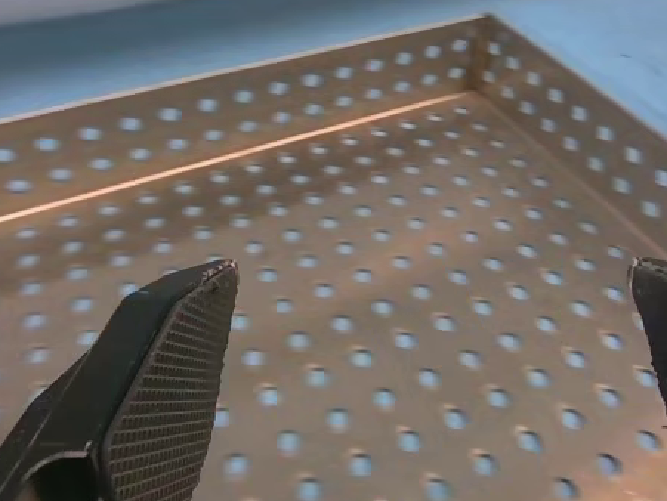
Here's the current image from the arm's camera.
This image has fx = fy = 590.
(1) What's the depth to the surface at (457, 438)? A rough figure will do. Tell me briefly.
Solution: Approximately 185 millimeters.
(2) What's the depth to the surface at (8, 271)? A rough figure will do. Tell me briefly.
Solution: Approximately 227 millimeters.
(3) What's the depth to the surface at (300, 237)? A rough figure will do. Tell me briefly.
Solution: Approximately 242 millimeters.
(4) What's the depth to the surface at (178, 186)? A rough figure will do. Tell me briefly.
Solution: Approximately 259 millimeters.
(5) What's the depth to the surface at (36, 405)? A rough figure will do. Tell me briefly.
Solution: Approximately 65 millimeters.
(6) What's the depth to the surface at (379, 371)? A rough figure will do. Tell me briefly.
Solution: Approximately 202 millimeters.
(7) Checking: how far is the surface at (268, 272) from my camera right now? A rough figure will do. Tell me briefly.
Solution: Maybe 230 millimeters.
